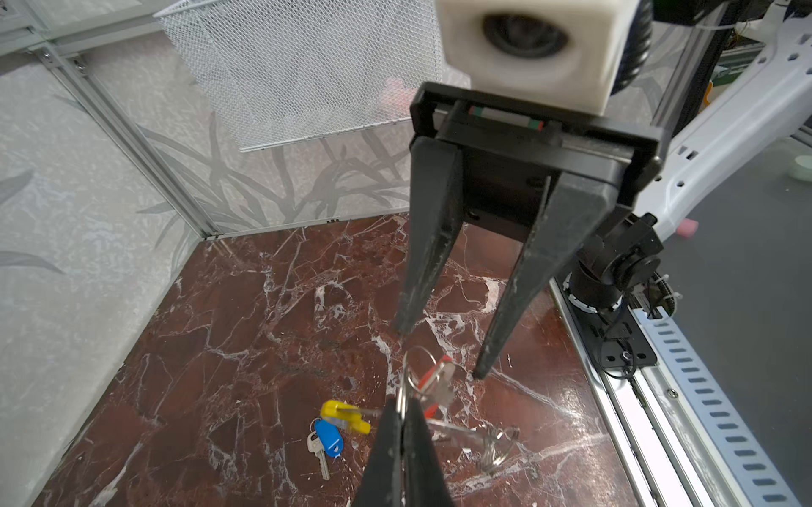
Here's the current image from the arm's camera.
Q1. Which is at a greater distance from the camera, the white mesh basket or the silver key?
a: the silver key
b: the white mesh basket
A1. b

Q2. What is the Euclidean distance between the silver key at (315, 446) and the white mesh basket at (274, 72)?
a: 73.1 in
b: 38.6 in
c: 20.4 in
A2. c

